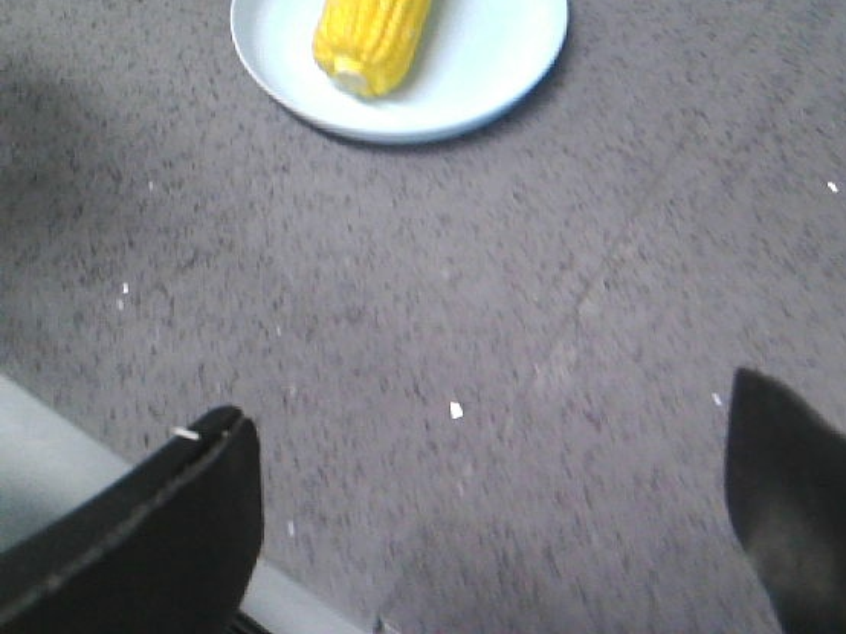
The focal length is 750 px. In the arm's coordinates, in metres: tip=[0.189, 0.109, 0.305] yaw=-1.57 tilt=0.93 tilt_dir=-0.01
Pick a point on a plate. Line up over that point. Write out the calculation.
Plate: at (497, 22)
Spot straight below the gripper: (496, 621)
Error right in the image ≈ 0.005 m
Error up in the image ≈ 0.310 m
Image right, in the arm's axes = (cos(yaw), sin(yaw)) = (cos(-1.57), sin(-1.57)) = (0.001, -1.000)
Image up, in the arm's axes = (-sin(yaw), cos(yaw)) = (1.000, 0.001)
Move = error right * image right + error up * image up = 0.005 * (0.001, -1.000) + 0.310 * (1.000, 0.001) = (0.310, -0.005) m
Goal = tip + move = (0.189, 0.109) + (0.310, -0.005) = (0.499, 0.104) m
Length of the move = sqrt(0.310^2 + (-0.005)^2) = 0.310 m
Lined up already (within 0.02 m)? 0.310 >= 0.02, so no
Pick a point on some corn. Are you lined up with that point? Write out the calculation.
Corn: at (377, 3)
Spot straight below the gripper: (496, 621)
Error right in the image ≈ -0.055 m
Error up in the image ≈ 0.273 m
Image right, in the arm's axes = (cos(yaw), sin(yaw)) = (cos(-1.57), sin(-1.57)) = (0.001, -1.000)
Image up, in the arm's axes = (-sin(yaw), cos(yaw)) = (1.000, 0.001)
Move = error right * image right + error up * image up = -0.055 * (0.001, -1.000) + 0.273 * (1.000, 0.001) = (0.273, 0.055) m
Goal = tip + move = (0.189, 0.109) + (0.273, 0.055) = (0.462, 0.164) m
Length of the move = sqrt(0.273^2 + 0.055^2) = 0.278 m
Lined up (within 0.02 m)? 0.278 >= 0.02, so no
